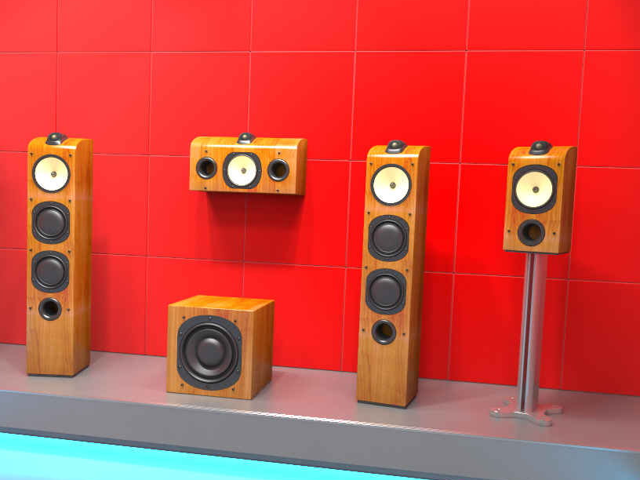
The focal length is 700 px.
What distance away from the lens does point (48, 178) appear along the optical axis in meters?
2.95

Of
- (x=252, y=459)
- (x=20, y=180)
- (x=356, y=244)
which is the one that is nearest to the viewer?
(x=252, y=459)

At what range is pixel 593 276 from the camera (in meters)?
3.09

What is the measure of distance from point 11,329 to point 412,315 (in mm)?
2165

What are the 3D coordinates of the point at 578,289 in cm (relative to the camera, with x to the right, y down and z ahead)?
(115, 22, 310)

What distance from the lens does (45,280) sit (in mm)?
2942

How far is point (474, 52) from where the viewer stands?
314 cm

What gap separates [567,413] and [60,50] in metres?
2.90

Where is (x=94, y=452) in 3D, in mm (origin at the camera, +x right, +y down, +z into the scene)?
(-913, 862, 2772)

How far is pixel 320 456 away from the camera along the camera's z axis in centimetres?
252

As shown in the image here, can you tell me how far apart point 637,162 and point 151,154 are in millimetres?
2234

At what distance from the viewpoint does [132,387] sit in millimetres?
2853

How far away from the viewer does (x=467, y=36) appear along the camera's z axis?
3.15 m

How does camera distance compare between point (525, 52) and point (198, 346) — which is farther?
point (525, 52)

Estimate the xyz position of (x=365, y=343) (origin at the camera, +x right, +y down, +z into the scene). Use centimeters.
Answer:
(18, 41, 276)

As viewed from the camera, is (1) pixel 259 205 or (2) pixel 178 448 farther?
(1) pixel 259 205

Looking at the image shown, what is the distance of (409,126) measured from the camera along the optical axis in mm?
3204

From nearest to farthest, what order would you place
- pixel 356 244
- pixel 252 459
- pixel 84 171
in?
pixel 252 459 → pixel 84 171 → pixel 356 244

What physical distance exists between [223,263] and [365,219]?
93 centimetres

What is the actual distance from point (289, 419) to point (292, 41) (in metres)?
1.76

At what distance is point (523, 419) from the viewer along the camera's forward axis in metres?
2.65

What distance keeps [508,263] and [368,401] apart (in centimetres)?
93

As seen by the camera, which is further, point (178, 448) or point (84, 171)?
point (84, 171)
